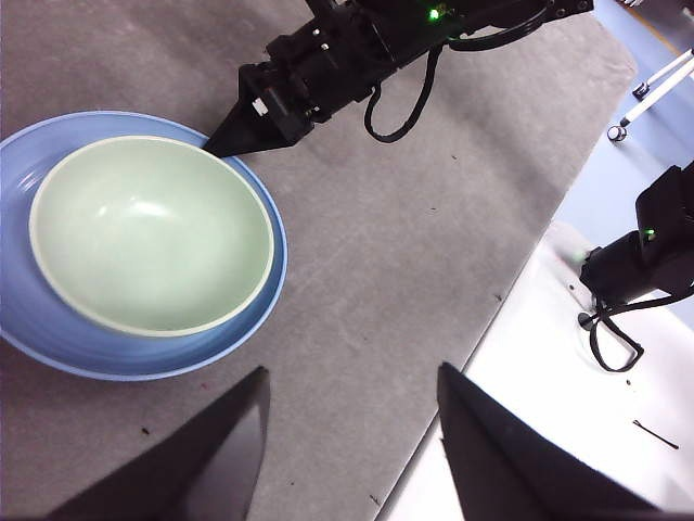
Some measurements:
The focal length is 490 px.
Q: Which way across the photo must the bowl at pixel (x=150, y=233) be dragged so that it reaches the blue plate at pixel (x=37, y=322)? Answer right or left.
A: Left
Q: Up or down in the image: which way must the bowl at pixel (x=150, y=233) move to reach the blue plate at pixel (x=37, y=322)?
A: Down
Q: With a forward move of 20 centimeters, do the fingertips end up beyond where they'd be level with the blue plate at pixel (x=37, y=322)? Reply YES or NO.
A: YES
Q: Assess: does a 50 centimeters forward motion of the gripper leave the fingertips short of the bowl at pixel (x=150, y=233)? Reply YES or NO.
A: NO
